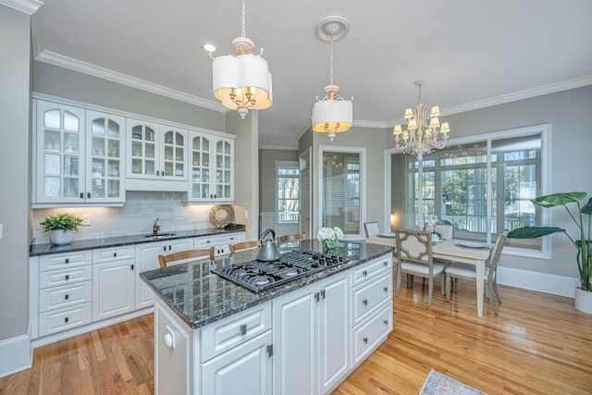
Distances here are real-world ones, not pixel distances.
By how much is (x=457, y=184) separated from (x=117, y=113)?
539cm

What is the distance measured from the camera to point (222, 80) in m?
1.40

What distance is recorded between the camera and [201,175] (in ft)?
12.1

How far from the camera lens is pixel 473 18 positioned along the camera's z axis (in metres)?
2.14

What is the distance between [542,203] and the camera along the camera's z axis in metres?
3.57

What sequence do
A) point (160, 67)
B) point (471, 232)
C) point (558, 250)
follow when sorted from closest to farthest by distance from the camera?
point (160, 67), point (558, 250), point (471, 232)

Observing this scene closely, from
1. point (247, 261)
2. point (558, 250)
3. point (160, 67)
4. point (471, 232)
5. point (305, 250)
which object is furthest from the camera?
point (471, 232)

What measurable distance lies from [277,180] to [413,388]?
5.54m

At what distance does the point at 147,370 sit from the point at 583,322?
4.49 meters

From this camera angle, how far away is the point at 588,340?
8.04 feet

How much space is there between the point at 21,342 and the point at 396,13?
4090mm

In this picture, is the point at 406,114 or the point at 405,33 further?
the point at 406,114

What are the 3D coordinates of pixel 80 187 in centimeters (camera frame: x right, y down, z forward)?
(-232, -11, 269)

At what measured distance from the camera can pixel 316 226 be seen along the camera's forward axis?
492 cm

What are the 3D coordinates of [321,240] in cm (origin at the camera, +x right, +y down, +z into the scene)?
(22, 37, 216)

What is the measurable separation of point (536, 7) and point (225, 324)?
323 cm

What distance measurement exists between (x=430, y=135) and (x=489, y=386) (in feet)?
9.16

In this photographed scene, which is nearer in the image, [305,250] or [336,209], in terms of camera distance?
[305,250]

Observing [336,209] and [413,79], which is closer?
[413,79]

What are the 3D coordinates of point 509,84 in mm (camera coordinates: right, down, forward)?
(2975, -1575, 3486)

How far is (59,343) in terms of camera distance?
241cm

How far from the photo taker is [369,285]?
213cm

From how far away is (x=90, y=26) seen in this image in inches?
88.8
